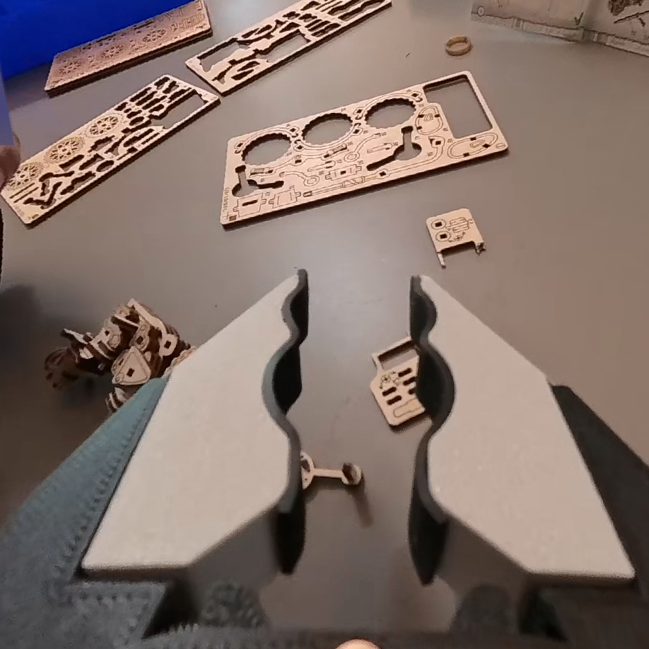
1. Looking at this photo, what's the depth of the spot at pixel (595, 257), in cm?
Around 21.0 cm.
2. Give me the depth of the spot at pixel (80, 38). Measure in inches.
21.6 in.
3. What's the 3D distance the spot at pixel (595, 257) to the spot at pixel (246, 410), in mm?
Looks like 184 mm.
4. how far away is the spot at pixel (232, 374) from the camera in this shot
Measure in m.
It's about 0.096 m away.
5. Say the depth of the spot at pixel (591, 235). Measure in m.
Approximately 0.217 m.
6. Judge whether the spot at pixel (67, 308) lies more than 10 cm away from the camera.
Yes
